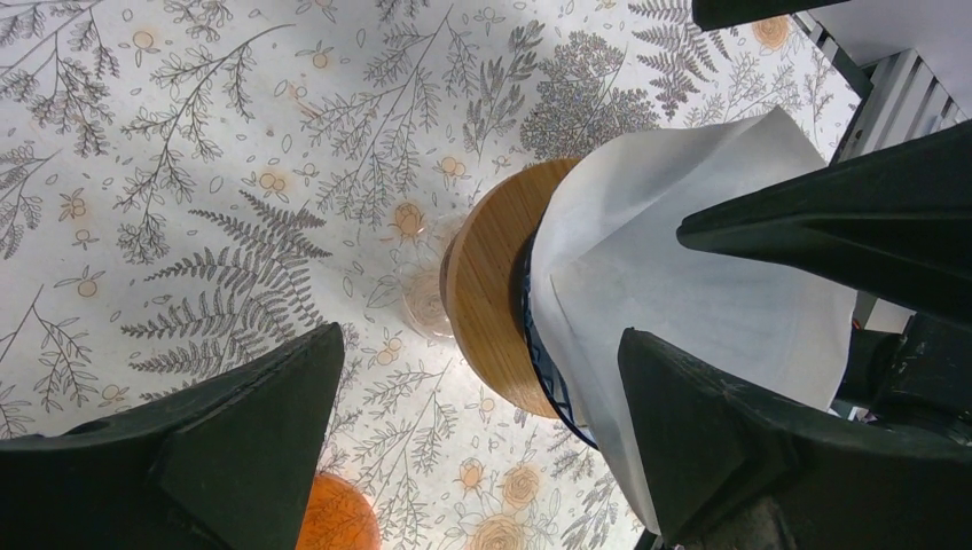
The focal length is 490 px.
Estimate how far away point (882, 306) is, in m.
0.453
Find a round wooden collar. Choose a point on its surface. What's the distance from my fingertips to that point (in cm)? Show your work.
Where the fingertips would meet: at (481, 342), depth ≈ 14.9 cm
Round wooden collar: at (484, 285), depth ≈ 17.5 cm
Ahead = object depth − fingertip depth = 17.5 − 14.9 = 2.6 cm
Right of the fingertips ≈ 0.1 cm
Down from the fingertips ≈ -1.7 cm
Total distance = √(ahead² + right² + down²) = √(2.6² + 0.1² + (-1.7)²) = 3.1 cm
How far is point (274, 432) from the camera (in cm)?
10.3
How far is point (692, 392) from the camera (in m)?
0.099
